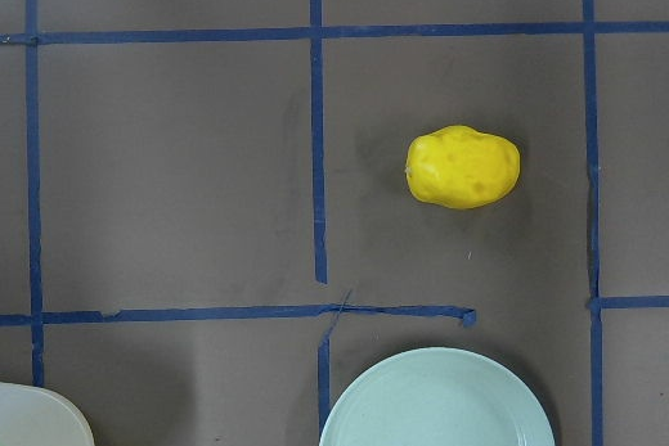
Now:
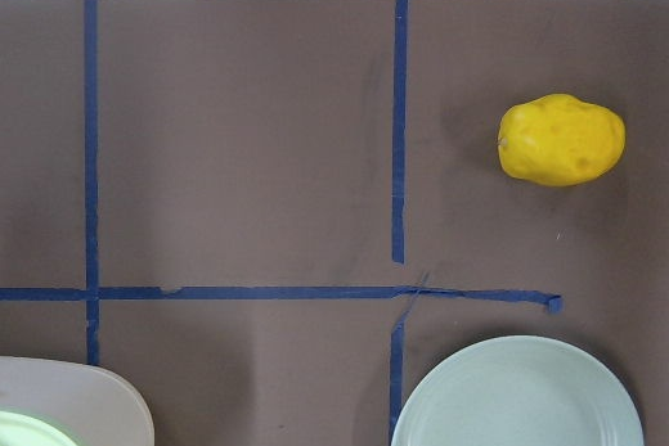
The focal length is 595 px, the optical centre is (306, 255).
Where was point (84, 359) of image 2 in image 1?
[29, 380]
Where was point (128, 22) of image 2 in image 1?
[66, 68]
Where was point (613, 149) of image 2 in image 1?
[507, 174]
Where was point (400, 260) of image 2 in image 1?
[323, 280]
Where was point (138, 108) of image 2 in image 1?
[77, 146]
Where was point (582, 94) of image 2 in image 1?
[481, 125]
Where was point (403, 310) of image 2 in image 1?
[328, 327]
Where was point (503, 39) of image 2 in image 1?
[411, 76]
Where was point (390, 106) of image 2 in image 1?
[309, 139]
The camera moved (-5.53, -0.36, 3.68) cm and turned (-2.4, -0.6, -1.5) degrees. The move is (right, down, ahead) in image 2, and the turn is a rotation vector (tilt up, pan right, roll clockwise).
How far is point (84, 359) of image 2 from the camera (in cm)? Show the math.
Same point in image 1: (29, 380)
Lens distortion: small
Without the rotation = (29, 380) rotated by (2.4, 0.6, 1.5) degrees = (36, 347)
Disparity in x = 36 − 84 = -48 px
Pixels from centre = 36 − 306 = -270 px
Depth = (focal length × move right − pixels from centre × move ahead) / disparity = (595 × (-5.53) − (-270) × 3.68) / (-48) = (-3290.35 − (-993.6)) / (-48) = -2296.75 / (-48) = 47.8 cm
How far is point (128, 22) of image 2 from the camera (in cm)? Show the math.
Same point in image 1: (66, 68)
Lens distortion: small
Without the rotation = (66, 68) rotated by (2.4, 0.6, 1.5) degrees = (75, 35)
Disparity in x = 75 − 128 = -53 px
Pixels from centre = 75 − 306 = -231 px
Depth = (focal length × move right − pixels from centre × move ahead) / disparity = (595 × (-5.53) − (-231) × 3.68) / (-53) = (-3290.35 − (-850.08)) / (-53) = -2440.27 / (-53) = 46.0 cm
